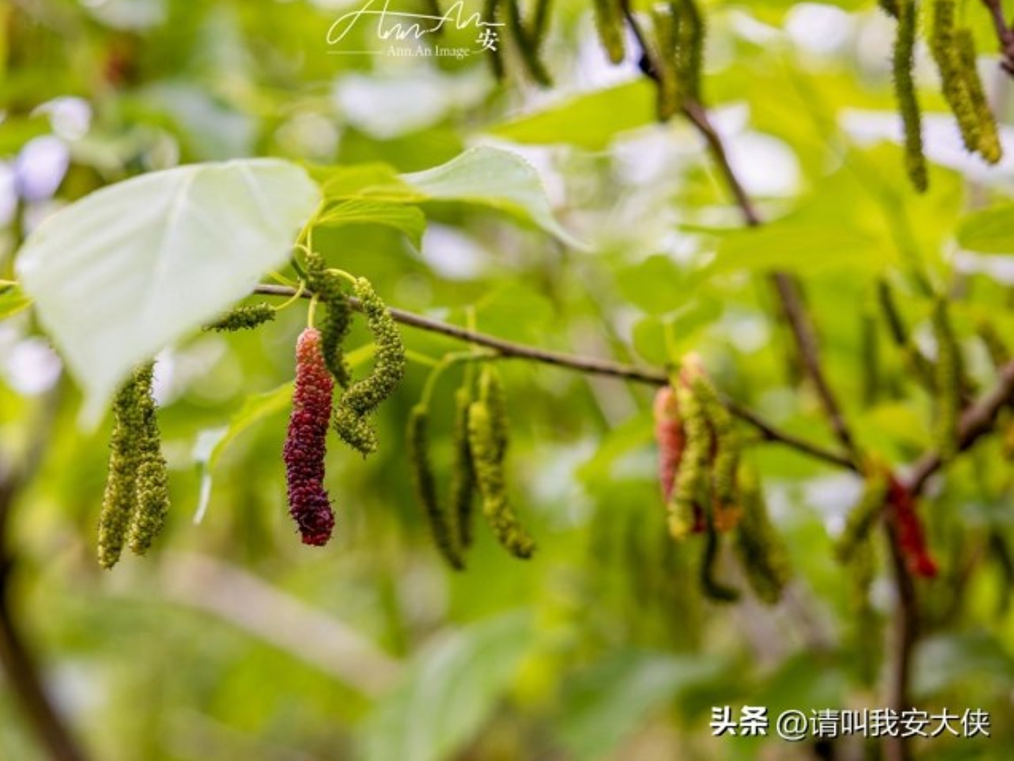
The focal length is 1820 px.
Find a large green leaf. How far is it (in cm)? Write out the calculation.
Pixel: (159, 261)
Endpoints: (45, 325), (306, 175)
Size in pixels = √((306 − 45)² + (325 − 175)²) = 301 px
True size ≈ 8.9 cm
Distance = focal length × true size ÷ size in pixels = 1820 × 8.9 ÷ 301 = 53.8 cm
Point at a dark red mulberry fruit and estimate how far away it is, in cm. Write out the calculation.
Pixel: (309, 441)
Endpoints: (309, 328), (309, 545)
Size in pixels = 545 − 328 = 217 px
True size ≈ 7.7 cm
Distance = focal length × true size ÷ size in pixels = 1820 × 7.7 ÷ 217 = 64.6 cm
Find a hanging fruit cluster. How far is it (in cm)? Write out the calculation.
Pixel: (712, 486)
Endpoints: (674, 378), (766, 600)
Size in pixels = √((766 − 674)² + (600 − 378)²) = 240 px
True size ≈ 10.4 cm
Distance = focal length × true size ÷ size in pixels = 1820 × 10.4 ÷ 240 = 78.9 cm
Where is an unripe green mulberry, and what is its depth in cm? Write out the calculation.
Pixel: (134, 473)
Endpoints: (112, 565), (144, 366)
Size in pixels = √((144 − 112)² + (565 − 366)²) = 202 px
True size ≈ 7.1 cm
Distance = focal length × true size ÷ size in pixels = 1820 × 7.1 ÷ 202 = 64.0 cm
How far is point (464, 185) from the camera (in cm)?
63.9
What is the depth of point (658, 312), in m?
0.87
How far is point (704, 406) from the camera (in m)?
0.78
